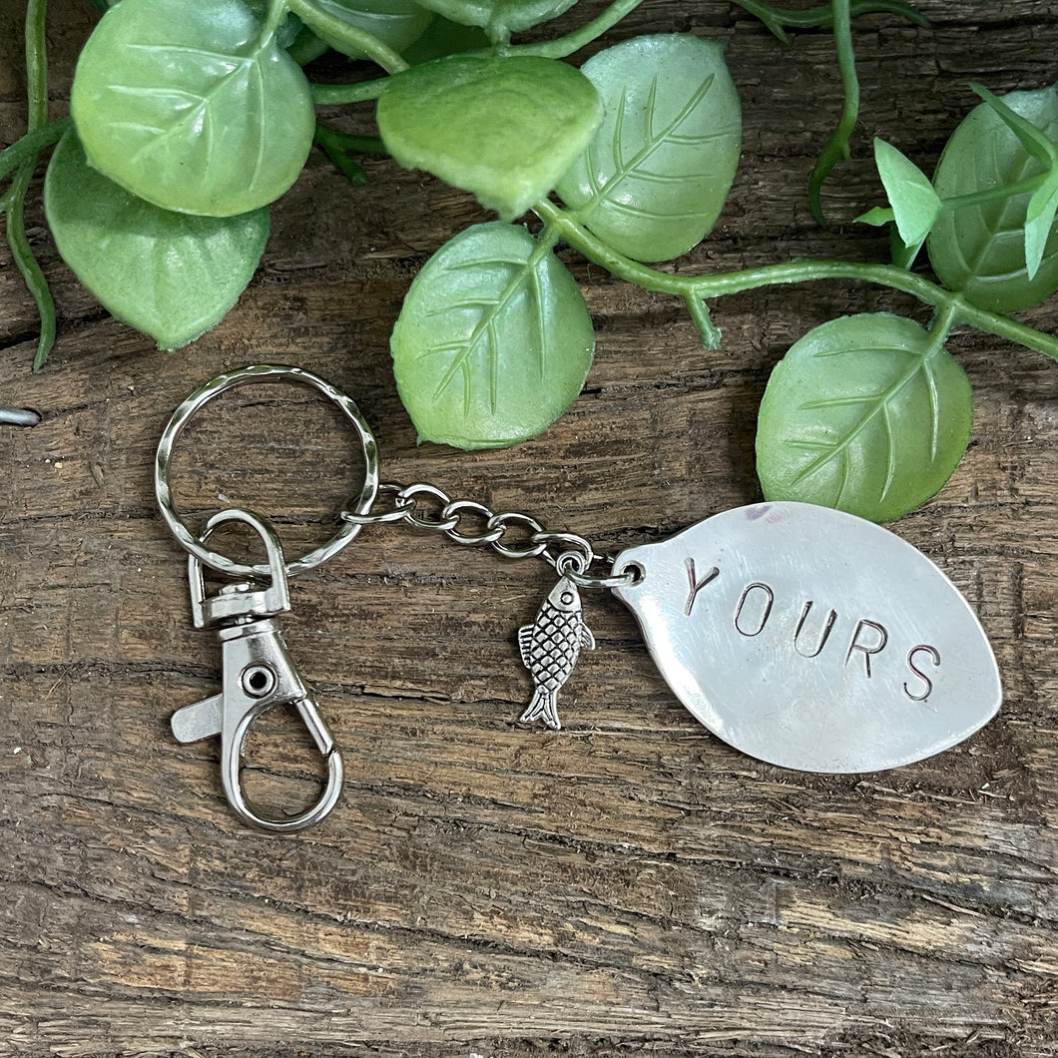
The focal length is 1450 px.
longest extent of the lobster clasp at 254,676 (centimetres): 3.9
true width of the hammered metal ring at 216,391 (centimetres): 2.7
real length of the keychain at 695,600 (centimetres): 9.6
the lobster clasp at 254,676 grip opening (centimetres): 1.5
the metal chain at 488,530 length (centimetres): 3.6
